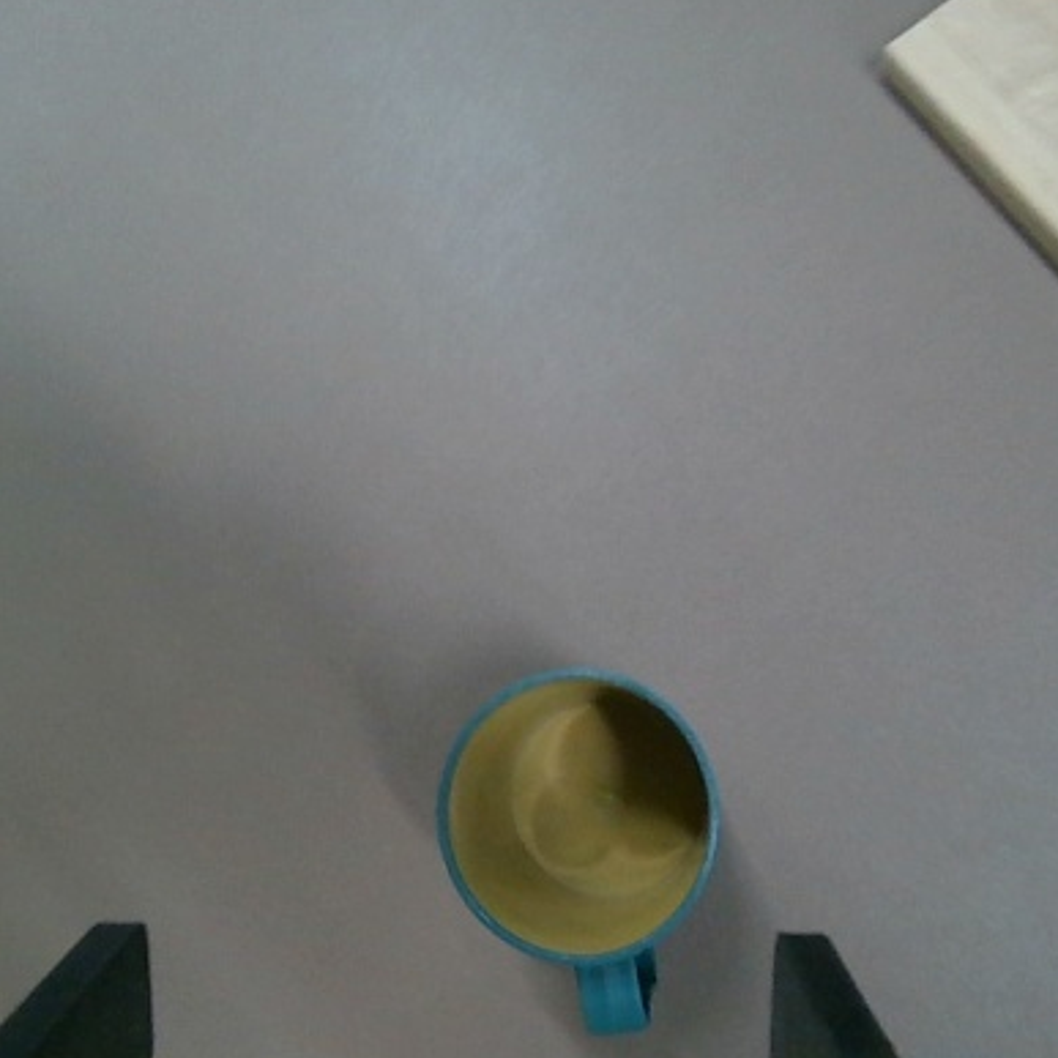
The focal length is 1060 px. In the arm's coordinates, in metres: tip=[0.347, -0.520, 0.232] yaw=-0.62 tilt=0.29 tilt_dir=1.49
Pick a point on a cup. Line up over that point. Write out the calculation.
Cup: at (578, 824)
Going straight down, the gripper lands at: (604, 856)
Error right in the image ≈ -0.010 m
Error up in the image ≈ 0.012 m
Image right, in the arm's axes = (cos(yaw), sin(yaw)) = (cos(-0.62), sin(-0.62)) = (0.814, -0.581)
Image up, in the arm's axes = (-sin(yaw), cos(yaw)) = (0.581, 0.814)
Move = error right × image right + error up × image up = -0.010 × (0.814, -0.581) + 0.012 × (0.581, 0.814) = (-0.001, 0.016) m
New position = tip + move = (0.347, -0.520) + (-0.001, 0.016) = (0.346, -0.504) m
Distance to move = √((-0.001)² + 0.016²) = 0.016 m
Lined up to begin with (within 0.02 m)? 0.016 < 0.02, so yes
